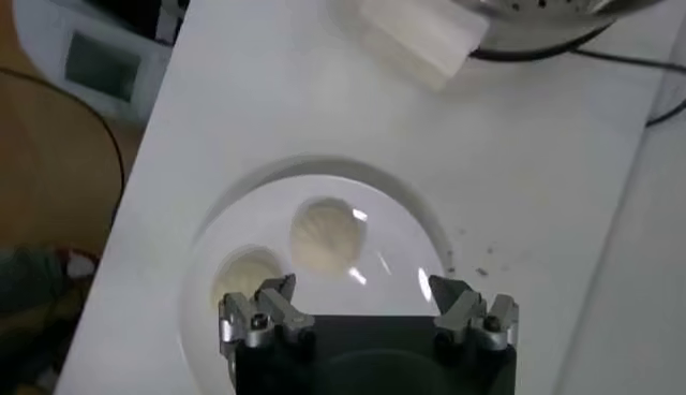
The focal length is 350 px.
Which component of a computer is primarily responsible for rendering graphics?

The graphics processing unit (GPU)

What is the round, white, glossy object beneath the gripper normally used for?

Serving or holding food

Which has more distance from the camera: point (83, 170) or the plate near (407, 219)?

Point (83, 170).

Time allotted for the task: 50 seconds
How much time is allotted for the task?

50 seconds

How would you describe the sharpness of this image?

The image is rather soft and slightly blurry, with little fine detail visible.

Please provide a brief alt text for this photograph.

Robot gripper above a plate on a white table

